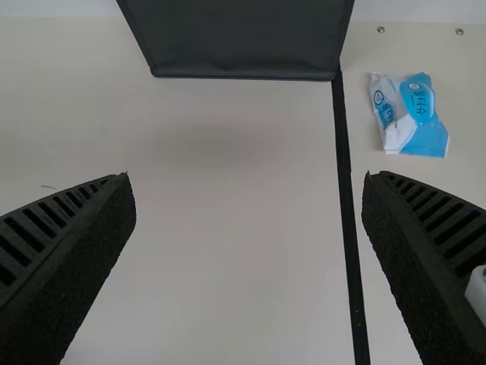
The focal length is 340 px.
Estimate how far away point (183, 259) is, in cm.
41.9
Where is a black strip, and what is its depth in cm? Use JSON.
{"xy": [361, 350], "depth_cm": 37.8}
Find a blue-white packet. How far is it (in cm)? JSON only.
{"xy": [412, 130], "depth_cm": 45.1}
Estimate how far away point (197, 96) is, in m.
0.524
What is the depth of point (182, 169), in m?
0.471
